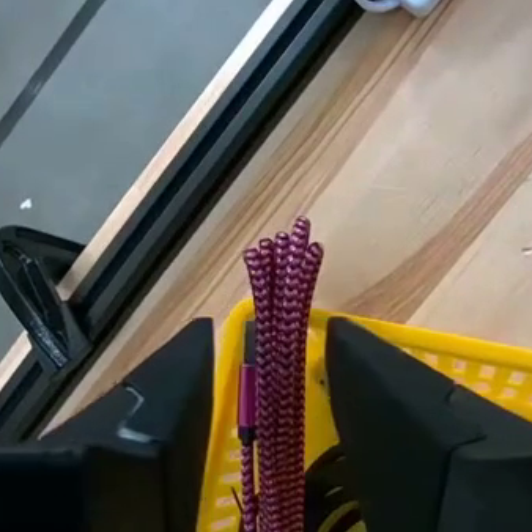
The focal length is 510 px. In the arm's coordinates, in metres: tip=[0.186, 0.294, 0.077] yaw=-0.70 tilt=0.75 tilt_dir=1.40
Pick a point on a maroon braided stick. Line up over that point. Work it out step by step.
Maroon braided stick: at (288, 323)
Going straight down, the gripper lands at: (288, 347)
Gap right in the image ≈ 0.000 m
Gap up in the image ≈ 0.006 m
Image right, in the arm's axes = (cos(yaw), sin(yaw)) = (cos(-0.70), sin(-0.70)) = (0.765, -0.644)
Image up, in the arm's axes = (-sin(yaw), cos(yaw)) = (0.644, 0.765)
Move = gap right * image right + gap up * image up = 0.000 * (0.765, -0.644) + 0.006 * (0.644, 0.765) = (0.004, 0.005) m
Goal = tip + move = (0.186, 0.294) + (0.004, 0.005) = (0.190, 0.299) m
Length of the move = sqrt(0.004^2 + 0.005^2) = 0.006 m
Already lined up (within 0.02 m)? 0.006 < 0.02, so yes
